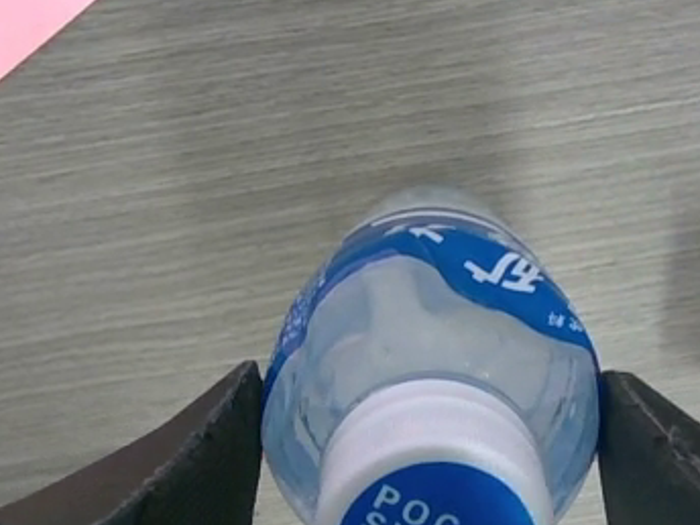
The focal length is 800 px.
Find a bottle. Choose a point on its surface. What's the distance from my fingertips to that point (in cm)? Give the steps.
Where the fingertips would meet: at (439, 385), depth: about 14.9 cm
Bottle: at (430, 420), depth: about 10.2 cm
Forward = object depth - fingertip depth = 10.2 - 14.9 = -4.7 cm
Right of the fingertips: about 0.0 cm
Down from the fingertips: about -0.1 cm
Distance = sqrt(forward^2 + right^2 + down^2) = sqrt((-4.7)^2 + 0.0^2 + (-0.1)^2) = 4.7 cm
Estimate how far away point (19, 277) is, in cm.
29.1
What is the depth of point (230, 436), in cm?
12.2
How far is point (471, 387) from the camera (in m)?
0.113
